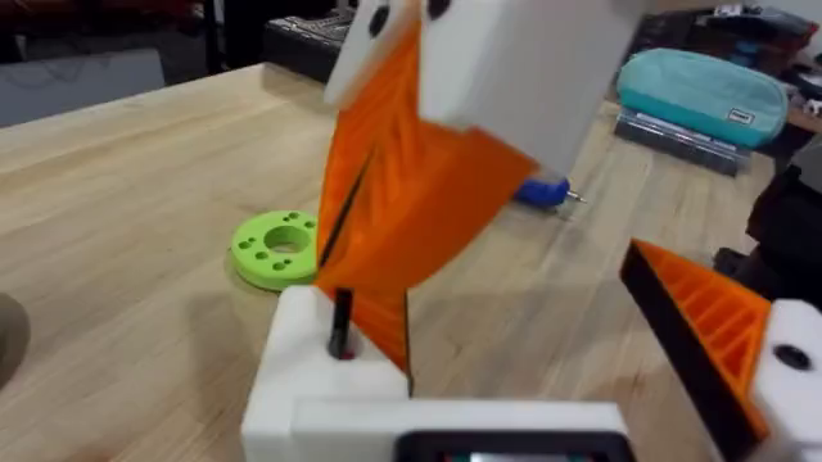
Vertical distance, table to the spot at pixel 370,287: 20.2 centimetres.
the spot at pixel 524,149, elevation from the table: 24.4 centimetres.
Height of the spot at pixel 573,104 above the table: 25.2 centimetres.
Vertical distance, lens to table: 28.1 centimetres.
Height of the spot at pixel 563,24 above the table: 26.4 centimetres.
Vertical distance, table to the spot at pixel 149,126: 0.0 centimetres.
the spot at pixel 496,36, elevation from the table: 26.2 centimetres.
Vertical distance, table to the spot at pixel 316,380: 18.2 centimetres.
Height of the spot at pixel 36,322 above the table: 0.0 centimetres.
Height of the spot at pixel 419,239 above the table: 22.1 centimetres.
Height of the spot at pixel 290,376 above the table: 18.1 centimetres.
